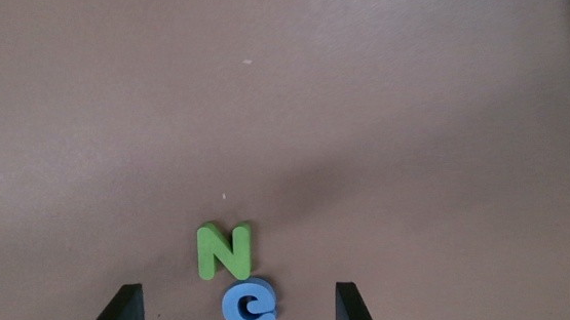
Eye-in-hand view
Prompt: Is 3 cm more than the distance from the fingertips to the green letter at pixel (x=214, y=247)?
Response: nope

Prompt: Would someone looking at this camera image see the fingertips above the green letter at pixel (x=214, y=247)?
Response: nope

